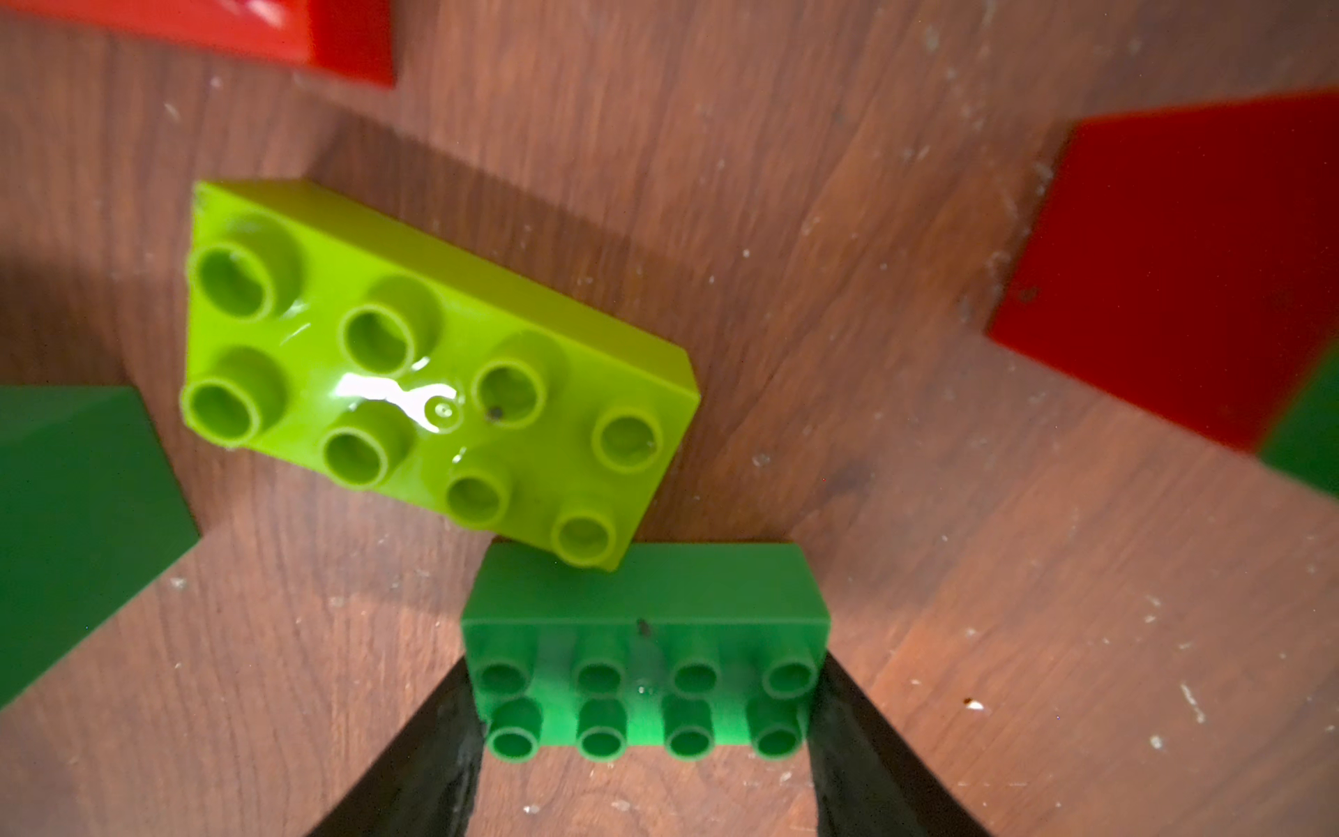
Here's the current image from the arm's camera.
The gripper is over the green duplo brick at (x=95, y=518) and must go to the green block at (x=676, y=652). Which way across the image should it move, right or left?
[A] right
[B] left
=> [A]
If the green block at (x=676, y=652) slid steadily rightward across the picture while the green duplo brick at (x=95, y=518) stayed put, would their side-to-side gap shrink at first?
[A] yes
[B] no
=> [B]
